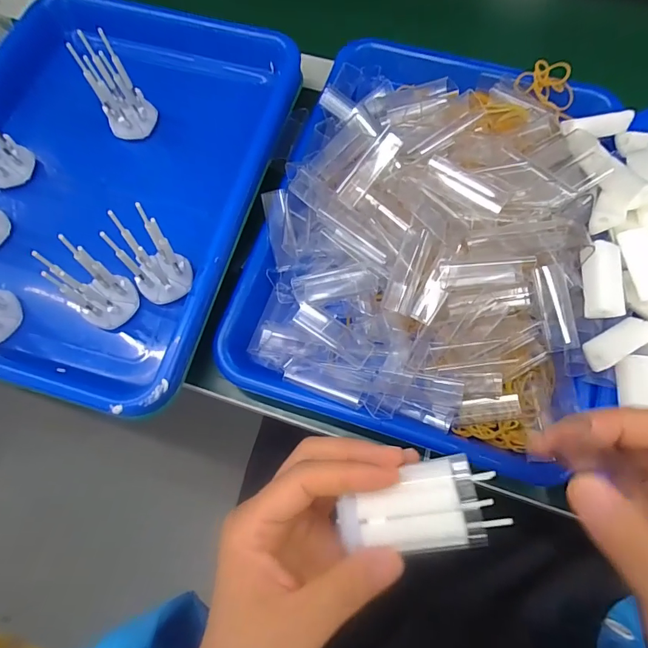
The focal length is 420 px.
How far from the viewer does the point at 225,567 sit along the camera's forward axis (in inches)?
7.62

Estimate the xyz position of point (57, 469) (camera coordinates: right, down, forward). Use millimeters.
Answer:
(-650, 356, 1025)

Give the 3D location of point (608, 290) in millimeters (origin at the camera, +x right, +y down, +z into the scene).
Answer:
(171, -20, 251)

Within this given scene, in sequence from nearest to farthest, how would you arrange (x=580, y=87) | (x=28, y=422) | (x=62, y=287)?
1. (x=62, y=287)
2. (x=580, y=87)
3. (x=28, y=422)

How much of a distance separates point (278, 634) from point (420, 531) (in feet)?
0.25

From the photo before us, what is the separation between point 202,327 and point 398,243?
153 mm

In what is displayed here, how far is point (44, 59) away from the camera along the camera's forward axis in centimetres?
36.9

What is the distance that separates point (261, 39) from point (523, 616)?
0.52m

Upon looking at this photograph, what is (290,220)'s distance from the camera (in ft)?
1.00

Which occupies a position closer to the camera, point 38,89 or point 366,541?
point 366,541

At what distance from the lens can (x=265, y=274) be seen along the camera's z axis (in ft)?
1.03

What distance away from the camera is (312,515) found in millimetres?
224

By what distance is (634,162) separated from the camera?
29.4 cm

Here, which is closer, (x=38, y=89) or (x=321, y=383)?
(x=321, y=383)

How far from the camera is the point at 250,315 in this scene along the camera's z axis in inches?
12.08

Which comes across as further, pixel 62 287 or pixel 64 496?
pixel 64 496

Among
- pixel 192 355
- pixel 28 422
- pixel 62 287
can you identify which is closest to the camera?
pixel 62 287

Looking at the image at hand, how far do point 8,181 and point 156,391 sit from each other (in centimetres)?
22.5

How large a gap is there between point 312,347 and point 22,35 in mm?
377

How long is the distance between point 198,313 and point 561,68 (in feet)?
1.15

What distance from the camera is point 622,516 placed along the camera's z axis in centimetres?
16.3

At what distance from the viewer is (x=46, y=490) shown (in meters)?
1.02

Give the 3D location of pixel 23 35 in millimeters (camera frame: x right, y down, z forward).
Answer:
(-262, -252, 366)
